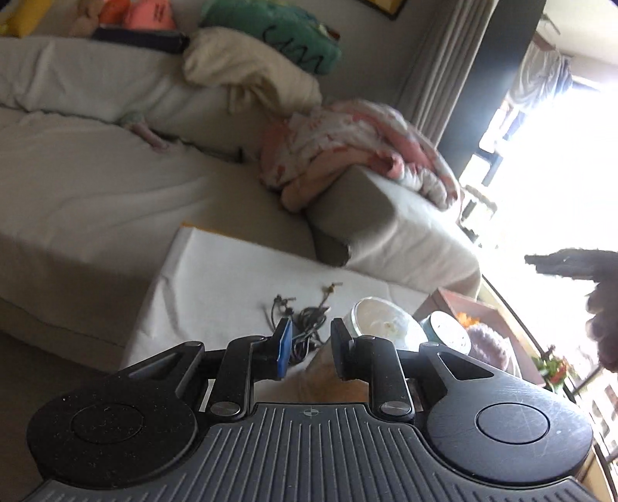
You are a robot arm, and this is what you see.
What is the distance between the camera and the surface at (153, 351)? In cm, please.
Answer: Roughly 20.6 centimetres
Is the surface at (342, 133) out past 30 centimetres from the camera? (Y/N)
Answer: Y
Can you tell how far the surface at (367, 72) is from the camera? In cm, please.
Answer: Roughly 97.7 centimetres
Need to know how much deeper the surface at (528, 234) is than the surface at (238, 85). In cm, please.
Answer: Roughly 126.1 centimetres
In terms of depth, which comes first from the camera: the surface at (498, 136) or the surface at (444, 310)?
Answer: The surface at (444, 310)
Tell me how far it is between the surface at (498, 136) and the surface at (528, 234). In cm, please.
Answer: Roughly 98.6 centimetres
